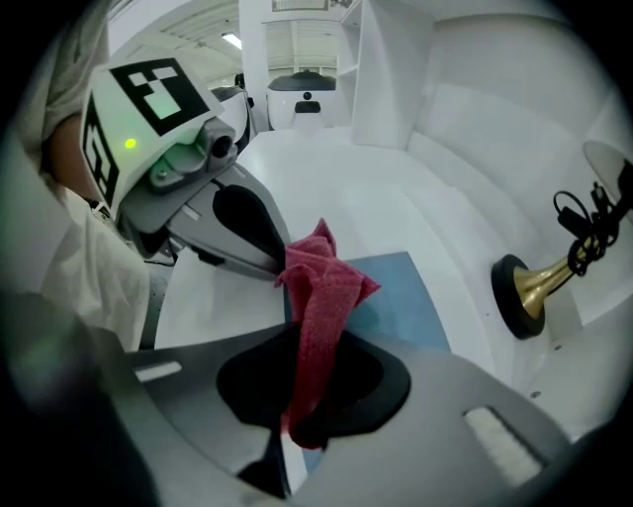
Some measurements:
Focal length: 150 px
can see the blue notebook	yes
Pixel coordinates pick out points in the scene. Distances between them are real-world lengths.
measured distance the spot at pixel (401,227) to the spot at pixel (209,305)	259 mm
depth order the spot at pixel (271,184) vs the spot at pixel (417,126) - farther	the spot at pixel (417,126)
